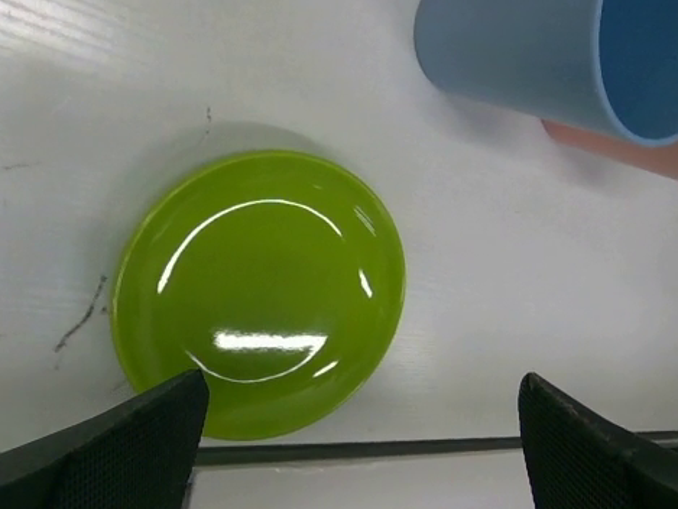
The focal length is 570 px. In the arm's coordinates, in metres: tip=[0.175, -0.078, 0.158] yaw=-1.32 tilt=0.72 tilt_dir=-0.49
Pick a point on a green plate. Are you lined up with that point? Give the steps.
Green plate: pixel (260, 279)
Going straight down, the gripper lands at: (212, 252)
Gap right in the image ≈ 0.022 m
Gap up in the image ≈ -0.017 m
Image right, in the arm's axes = (cos(yaw), sin(yaw)) = (cos(-1.32), sin(-1.32)) = (0.248, -0.969)
Image up, in the arm's axes = (-sin(yaw), cos(yaw)) = (0.969, 0.248)
Move = gap right × image right + gap up × image up = 0.022 × (0.248, -0.969) + (-0.017) × (0.969, 0.248) = (-0.011, -0.026) m
Target = tip + move = (0.175, -0.078) + (-0.011, -0.026) = (0.164, -0.104) m
Length of the move = √((-0.011)² + (-0.026)²) = 0.028 m
Lined up (within 0.02 m)? 0.028 ≥ 0.02, so no
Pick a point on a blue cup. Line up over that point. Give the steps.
Blue cup: pixel (620, 49)
Going straight down, the gripper lands at: (212, 252)
Gap right in the image ≈ 0.172 m
Gap up in the image ≈ 0.089 m
Image right, in the arm's axes = (cos(yaw), sin(yaw)) = (cos(-1.32), sin(-1.32)) = (0.248, -0.969)
Image up, in the arm's axes = (-sin(yaw), cos(yaw)) = (0.969, 0.248)
Move = gap right × image right + gap up × image up = 0.172 × (0.248, -0.969) + 0.089 × (0.969, 0.248) = (0.129, -0.145) m
Target = tip + move = (0.175, -0.078) + (0.129, -0.145) = (0.304, -0.223) m
Length of the move = √(0.129² + (-0.145)²) = 0.194 m
Lined up already (within 0.02 m)? 0.194 ≥ 0.02, so no
